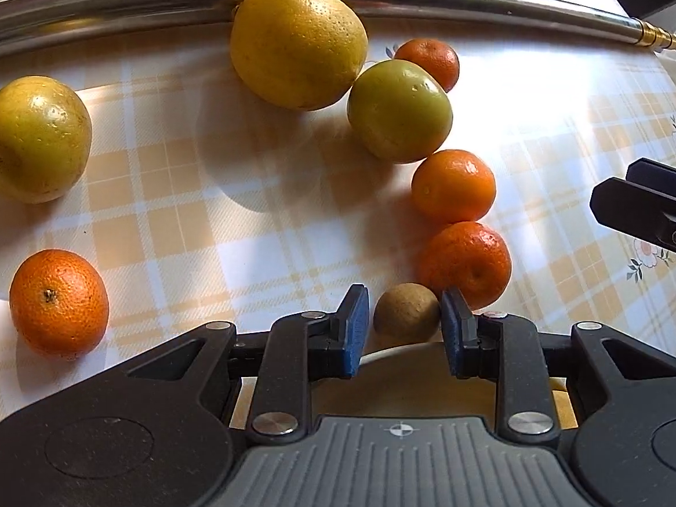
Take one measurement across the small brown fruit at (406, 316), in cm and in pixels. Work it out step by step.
True size ~ 2.2 cm
Opposite edges: (406, 283), (406, 344)
Size in pixels = 344 - 283 = 61 px
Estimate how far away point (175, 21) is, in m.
0.18
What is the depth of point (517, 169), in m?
0.25
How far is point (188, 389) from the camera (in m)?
0.07
